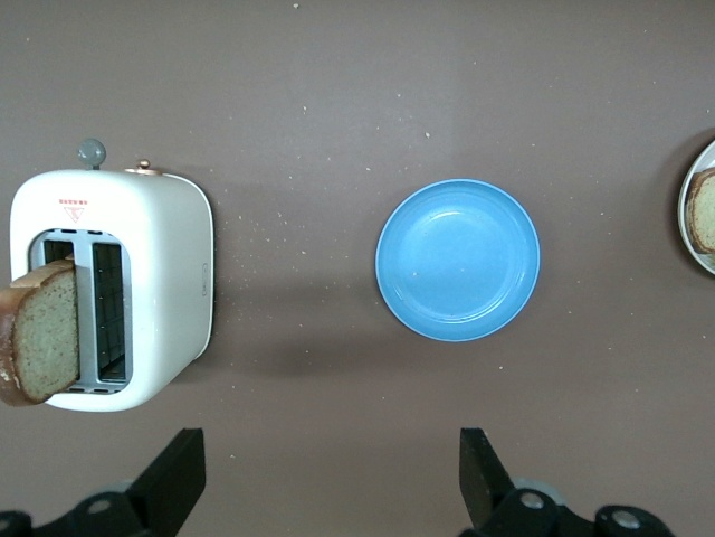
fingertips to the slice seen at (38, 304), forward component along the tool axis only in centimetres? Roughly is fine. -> 17 cm
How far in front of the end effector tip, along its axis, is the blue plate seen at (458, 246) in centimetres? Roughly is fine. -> 38 cm
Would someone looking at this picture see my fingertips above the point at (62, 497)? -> yes
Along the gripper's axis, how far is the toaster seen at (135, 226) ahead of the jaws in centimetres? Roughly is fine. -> 21 cm
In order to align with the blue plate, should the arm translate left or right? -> right
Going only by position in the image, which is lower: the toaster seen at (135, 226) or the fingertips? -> the fingertips
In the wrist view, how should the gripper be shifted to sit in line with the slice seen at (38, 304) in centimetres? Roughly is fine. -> left 24 cm, up 2 cm
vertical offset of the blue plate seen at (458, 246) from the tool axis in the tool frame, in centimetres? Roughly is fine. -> up 6 cm
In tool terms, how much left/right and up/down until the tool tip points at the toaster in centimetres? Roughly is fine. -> left 18 cm, up 8 cm
